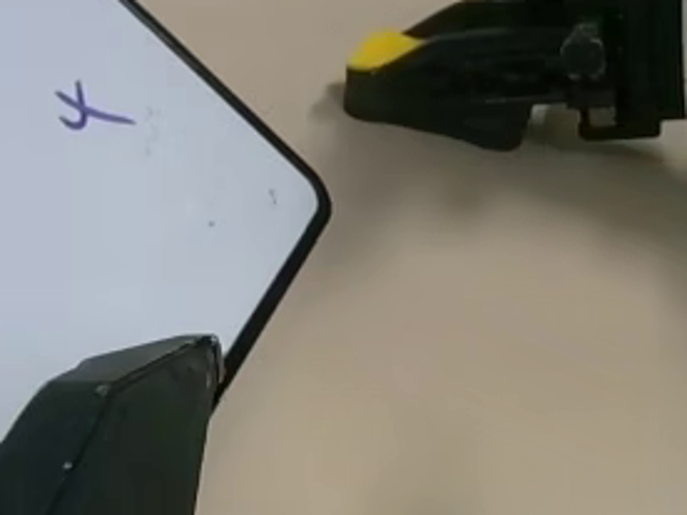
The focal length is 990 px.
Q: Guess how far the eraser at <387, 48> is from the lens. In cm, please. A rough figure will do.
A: The camera is 36 cm from the eraser at <387, 48>.
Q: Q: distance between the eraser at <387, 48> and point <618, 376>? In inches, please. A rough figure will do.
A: It comes to 6 in.
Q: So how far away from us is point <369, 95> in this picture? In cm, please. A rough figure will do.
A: 35 cm or so.
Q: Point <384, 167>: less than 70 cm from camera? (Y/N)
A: Y
